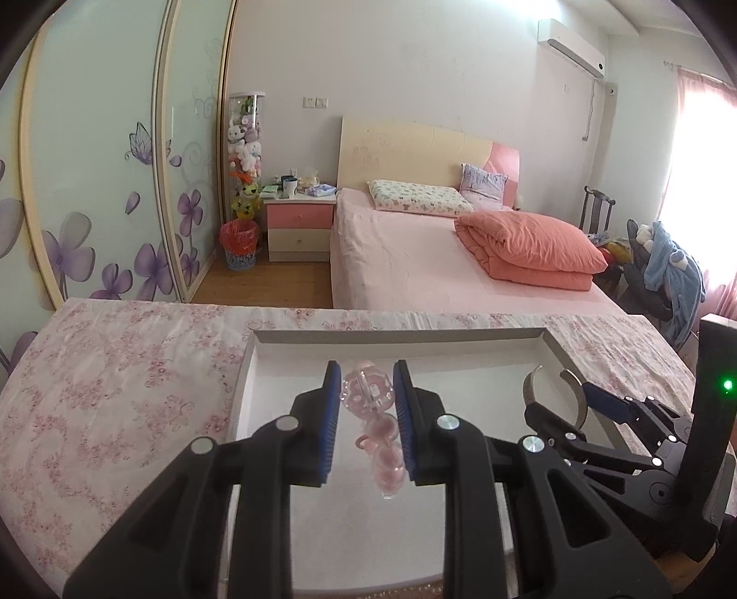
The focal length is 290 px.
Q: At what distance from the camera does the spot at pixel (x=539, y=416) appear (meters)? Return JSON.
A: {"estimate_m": 0.15}
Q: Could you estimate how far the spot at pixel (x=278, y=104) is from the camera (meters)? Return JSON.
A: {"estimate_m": 1.57}
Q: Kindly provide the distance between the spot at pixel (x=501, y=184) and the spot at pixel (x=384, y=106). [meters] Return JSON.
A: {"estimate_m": 1.08}
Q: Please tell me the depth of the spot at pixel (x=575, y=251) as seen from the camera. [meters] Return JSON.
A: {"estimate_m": 1.05}
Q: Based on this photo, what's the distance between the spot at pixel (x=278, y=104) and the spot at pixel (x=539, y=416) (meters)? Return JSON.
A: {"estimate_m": 2.15}
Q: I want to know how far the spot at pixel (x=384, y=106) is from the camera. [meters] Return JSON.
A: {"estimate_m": 1.69}
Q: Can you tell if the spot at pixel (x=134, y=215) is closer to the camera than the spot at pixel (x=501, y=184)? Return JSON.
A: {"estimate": true}
